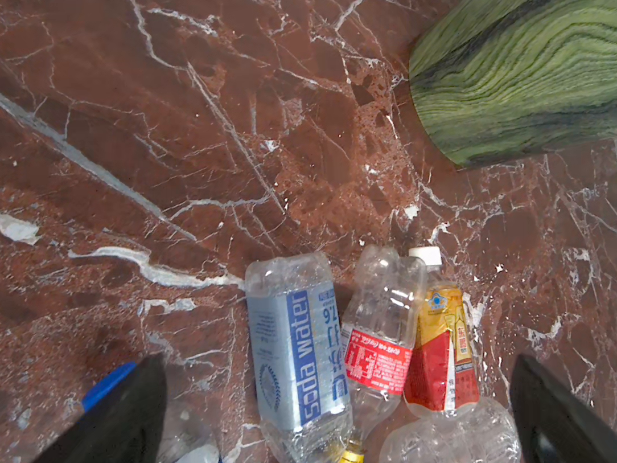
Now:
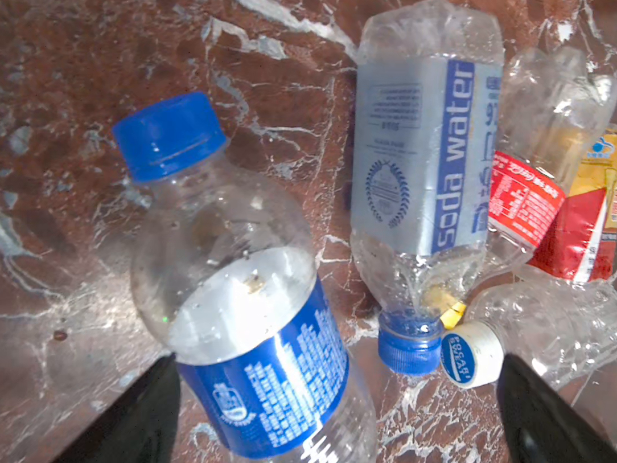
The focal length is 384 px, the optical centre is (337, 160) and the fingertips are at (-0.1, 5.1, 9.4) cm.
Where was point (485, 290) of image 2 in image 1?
[389, 434]
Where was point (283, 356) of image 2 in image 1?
out of view
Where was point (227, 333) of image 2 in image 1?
out of view
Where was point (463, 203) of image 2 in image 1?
[319, 381]
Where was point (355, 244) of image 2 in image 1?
[262, 427]
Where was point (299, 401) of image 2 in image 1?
out of view
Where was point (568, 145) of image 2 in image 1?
[399, 314]
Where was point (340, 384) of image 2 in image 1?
out of view
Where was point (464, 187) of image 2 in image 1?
[317, 371]
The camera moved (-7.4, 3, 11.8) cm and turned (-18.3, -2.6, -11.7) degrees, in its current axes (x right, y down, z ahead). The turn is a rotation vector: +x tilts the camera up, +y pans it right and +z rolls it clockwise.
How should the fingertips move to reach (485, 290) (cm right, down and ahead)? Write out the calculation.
Match in image 1: (389, 434)
Lens distortion: small
With the camera's turn undone = (389, 434) rotated by (18.3, 2.6, 11.7) degrees = (361, 286)
Disparity in x = 361 - 485 = -124 px
Pixels from centre = 361 - 337 = 24 px
Depth = (focal length * move right - pixels from centre * move ahead) / disparity = (384 * (-7.4) - 24 * 11.8) / (-124) = (-2841.6 - 283.2) / (-124) = -3124.8 / (-124) = 25.2 cm
Right of the camera ~ 9.7 cm
Down from the camera ~ 8.0 cm
Offset = (right, down, depth) - fingertips = (9.7, 8.0, 25.2) - (-0.1, 5.1, 9.4) = (9.8, 2.9, 15.8) cm
Between the fingers? no
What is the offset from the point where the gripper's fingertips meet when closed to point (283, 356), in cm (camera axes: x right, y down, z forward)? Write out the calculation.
Match in image 1: out of view, so can't triangulate
Estimated depth ~ 12.3 cm
Right of the camera ~ -1.7 cm
Down from the camera ~ 5.9 cm
Offset = (right, down, depth) - fingertips = (-1.7, 5.9, 12.3) - (-0.1, 5.1, 9.4) = (-1.6, 0.8, 2.9) cm
Between the fingers? no
